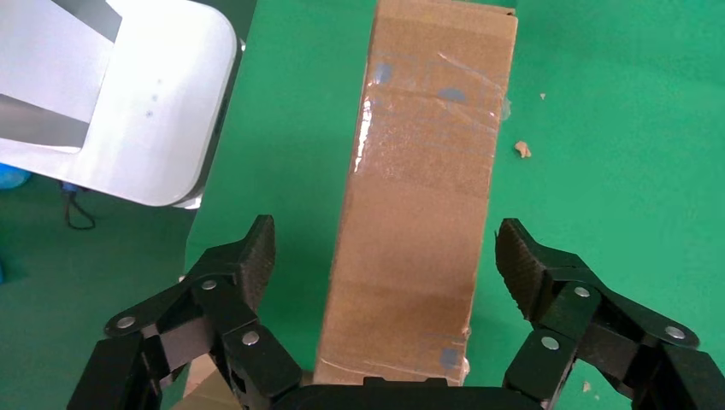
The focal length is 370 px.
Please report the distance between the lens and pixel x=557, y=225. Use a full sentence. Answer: Looking through the camera, pixel x=557, y=225 is about 33.4 centimeters away.
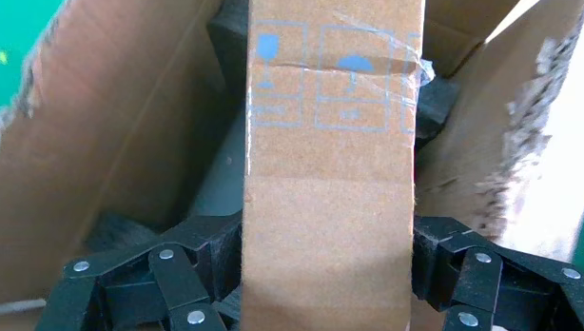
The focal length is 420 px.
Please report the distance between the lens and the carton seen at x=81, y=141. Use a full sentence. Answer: Looking through the camera, the carton seen at x=81, y=141 is about 30.7 centimeters away.
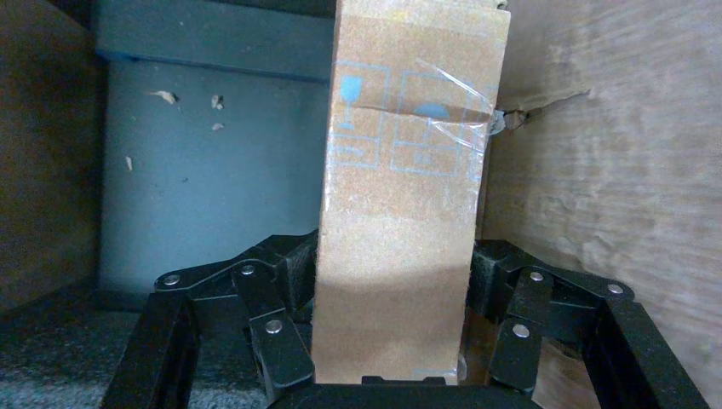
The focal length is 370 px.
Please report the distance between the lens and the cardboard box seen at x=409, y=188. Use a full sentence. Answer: Looking through the camera, the cardboard box seen at x=409, y=188 is about 12.0 centimeters away.
